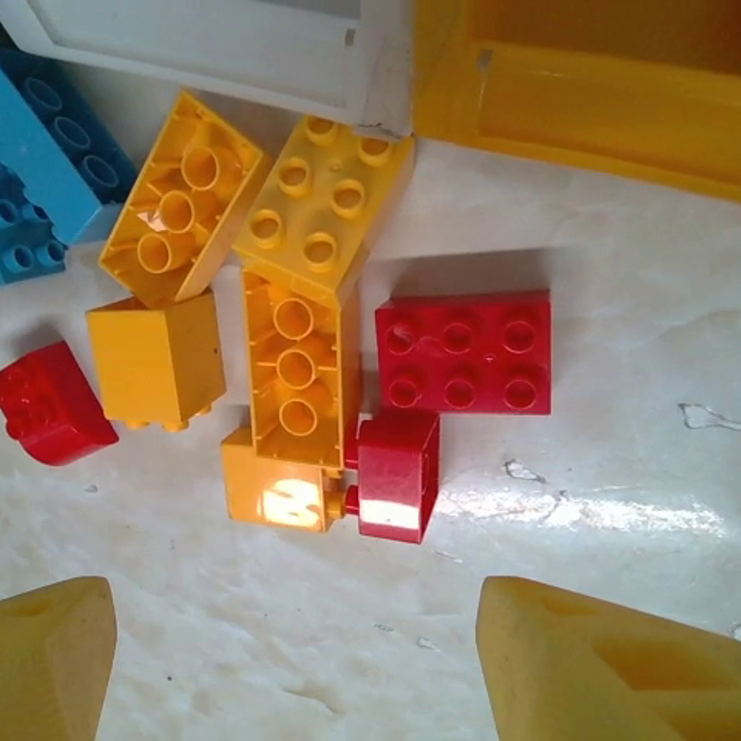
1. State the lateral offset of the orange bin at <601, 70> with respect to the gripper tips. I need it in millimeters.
Right 59 millimeters
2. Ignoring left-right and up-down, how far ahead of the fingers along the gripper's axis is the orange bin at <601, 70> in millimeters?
62 millimeters
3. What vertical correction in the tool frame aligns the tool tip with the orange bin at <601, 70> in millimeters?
Up 75 millimeters
